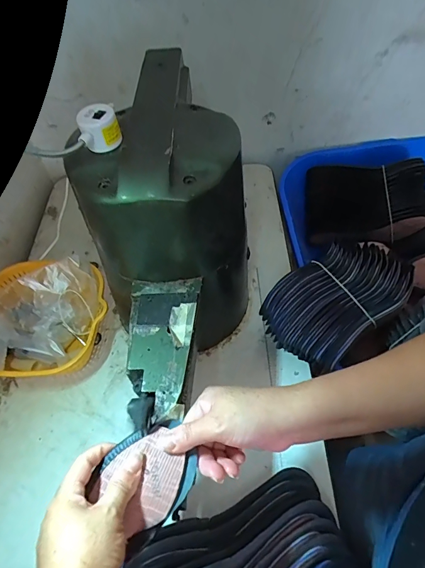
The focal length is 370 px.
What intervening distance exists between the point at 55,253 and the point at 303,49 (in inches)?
23.56

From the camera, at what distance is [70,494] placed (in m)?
0.297

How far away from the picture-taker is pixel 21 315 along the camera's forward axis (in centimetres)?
59.1

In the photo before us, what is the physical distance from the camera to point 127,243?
43.6 cm

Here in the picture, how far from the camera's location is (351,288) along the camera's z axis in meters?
0.567

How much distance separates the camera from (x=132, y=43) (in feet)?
2.030

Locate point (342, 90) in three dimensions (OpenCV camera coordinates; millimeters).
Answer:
(250, -369, 709)

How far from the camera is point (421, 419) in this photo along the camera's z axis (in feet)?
1.071

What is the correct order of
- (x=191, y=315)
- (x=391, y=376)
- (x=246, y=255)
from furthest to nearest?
(x=246, y=255) > (x=191, y=315) > (x=391, y=376)

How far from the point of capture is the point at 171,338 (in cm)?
41.4

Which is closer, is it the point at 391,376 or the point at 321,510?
the point at 391,376

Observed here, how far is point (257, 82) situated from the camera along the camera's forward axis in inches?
29.99

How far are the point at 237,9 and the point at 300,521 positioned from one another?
0.781 m

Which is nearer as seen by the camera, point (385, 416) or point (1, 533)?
point (385, 416)

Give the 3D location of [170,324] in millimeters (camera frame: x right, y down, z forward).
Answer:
(-48, 47, 426)

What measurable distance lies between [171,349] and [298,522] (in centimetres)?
24.7

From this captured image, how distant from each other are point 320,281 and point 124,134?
357 mm

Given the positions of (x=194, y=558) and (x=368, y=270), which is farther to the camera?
(x=368, y=270)

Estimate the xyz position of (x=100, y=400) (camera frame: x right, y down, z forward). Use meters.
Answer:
(-0.172, 0.179, 0.567)

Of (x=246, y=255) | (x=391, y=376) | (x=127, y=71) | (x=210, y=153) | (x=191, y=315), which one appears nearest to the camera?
(x=391, y=376)

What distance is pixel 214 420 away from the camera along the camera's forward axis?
322mm

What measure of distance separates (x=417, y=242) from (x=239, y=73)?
52.3 cm

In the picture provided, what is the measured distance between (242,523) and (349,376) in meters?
0.232
